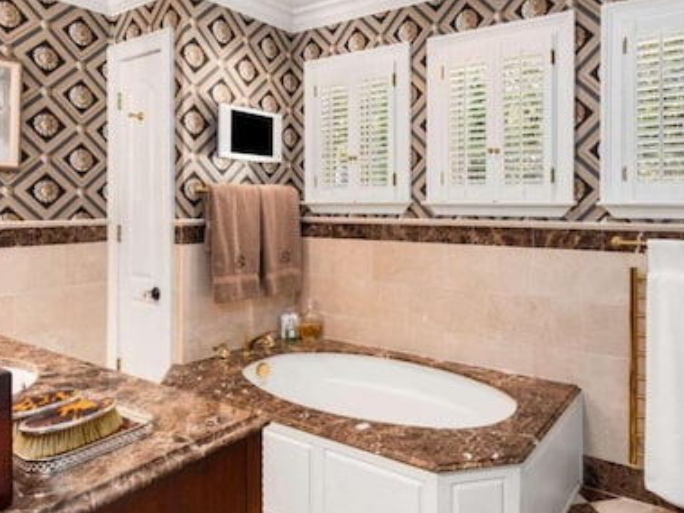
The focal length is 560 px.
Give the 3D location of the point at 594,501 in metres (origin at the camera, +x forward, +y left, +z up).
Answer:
(2.55, -1.16, -1.11)

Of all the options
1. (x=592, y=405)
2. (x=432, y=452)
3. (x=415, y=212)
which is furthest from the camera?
(x=415, y=212)

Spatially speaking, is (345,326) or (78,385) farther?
(345,326)

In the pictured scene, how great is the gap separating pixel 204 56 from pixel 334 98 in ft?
2.60

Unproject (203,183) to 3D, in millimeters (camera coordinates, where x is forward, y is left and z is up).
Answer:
(3115, 751, 409)

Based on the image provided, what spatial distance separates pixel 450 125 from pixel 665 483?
1920mm

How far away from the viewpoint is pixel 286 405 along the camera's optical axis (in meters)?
2.51

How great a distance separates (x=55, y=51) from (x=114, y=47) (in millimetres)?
313

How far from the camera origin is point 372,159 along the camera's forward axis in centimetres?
325

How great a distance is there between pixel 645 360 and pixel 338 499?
1459 millimetres

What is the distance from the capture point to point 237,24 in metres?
3.20

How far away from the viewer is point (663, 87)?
2.26 metres

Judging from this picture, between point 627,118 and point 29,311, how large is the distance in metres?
3.10

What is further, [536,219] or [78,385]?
[536,219]

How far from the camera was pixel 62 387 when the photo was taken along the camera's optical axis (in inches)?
54.2

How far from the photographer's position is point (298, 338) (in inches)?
139

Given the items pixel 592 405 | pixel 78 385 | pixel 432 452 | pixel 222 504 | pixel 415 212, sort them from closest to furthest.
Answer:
pixel 222 504 < pixel 78 385 < pixel 432 452 < pixel 592 405 < pixel 415 212

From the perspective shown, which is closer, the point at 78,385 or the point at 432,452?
the point at 78,385

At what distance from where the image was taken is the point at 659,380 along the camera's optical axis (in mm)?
2281

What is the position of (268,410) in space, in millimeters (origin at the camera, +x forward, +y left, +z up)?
(2479, 305, -649)

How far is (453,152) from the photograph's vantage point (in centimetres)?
292

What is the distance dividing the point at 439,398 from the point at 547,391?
607mm

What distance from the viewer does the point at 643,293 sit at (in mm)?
2396
